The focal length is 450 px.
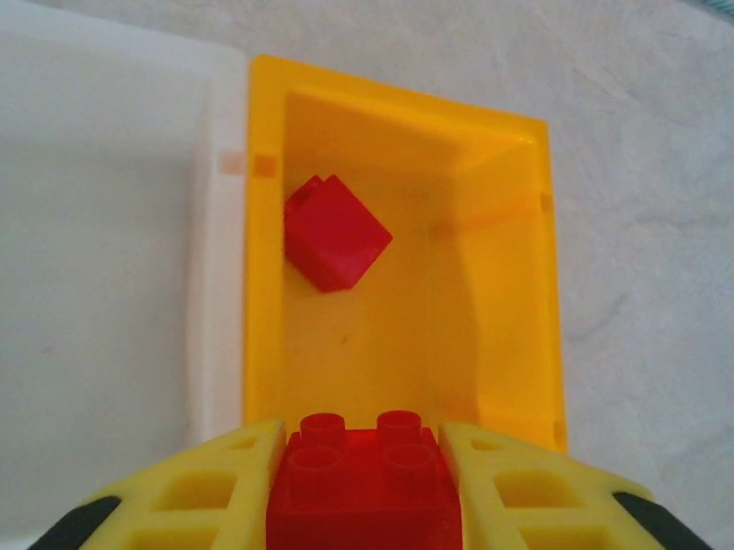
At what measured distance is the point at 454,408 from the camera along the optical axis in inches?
8.56

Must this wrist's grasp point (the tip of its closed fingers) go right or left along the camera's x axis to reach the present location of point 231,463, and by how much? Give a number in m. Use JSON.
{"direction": "left", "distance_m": 0.022}

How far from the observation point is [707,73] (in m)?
0.375

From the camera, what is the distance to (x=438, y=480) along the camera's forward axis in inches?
2.71

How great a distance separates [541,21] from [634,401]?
0.865 ft

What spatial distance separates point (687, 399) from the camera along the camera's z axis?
32.6 cm

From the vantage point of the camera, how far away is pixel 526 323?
17.9 cm

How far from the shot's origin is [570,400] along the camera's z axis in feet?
0.913

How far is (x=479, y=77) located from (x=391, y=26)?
0.204 ft

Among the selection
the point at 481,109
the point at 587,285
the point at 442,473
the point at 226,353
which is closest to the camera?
the point at 442,473

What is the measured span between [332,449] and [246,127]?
95mm

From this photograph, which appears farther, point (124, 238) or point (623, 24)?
point (623, 24)

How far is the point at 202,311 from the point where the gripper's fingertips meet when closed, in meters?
0.062

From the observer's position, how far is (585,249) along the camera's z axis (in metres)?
0.295

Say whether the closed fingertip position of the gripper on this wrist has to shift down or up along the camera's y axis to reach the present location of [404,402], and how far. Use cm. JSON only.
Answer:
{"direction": "down", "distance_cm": 2.9}

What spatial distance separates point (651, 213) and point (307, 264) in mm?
275

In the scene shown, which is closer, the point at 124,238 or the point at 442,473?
the point at 442,473

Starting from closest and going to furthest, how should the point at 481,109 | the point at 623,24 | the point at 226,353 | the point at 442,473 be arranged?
the point at 442,473 < the point at 226,353 < the point at 481,109 < the point at 623,24

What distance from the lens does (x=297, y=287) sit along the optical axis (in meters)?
0.209

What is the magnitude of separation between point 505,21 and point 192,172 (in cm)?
22.1

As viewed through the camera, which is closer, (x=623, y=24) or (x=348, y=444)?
(x=348, y=444)

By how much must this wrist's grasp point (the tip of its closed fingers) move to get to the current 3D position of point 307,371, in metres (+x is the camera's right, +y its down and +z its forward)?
(-0.025, 0.009, 0.115)

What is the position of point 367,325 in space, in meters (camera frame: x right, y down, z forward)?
(0.004, 0.024, 0.222)

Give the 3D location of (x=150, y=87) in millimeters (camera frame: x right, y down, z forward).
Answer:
(-65, -58, 138)

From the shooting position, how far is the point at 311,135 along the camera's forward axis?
0.165 m

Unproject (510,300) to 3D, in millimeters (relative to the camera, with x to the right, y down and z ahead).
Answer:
(63, 10, 187)

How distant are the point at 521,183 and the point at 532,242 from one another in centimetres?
2.5
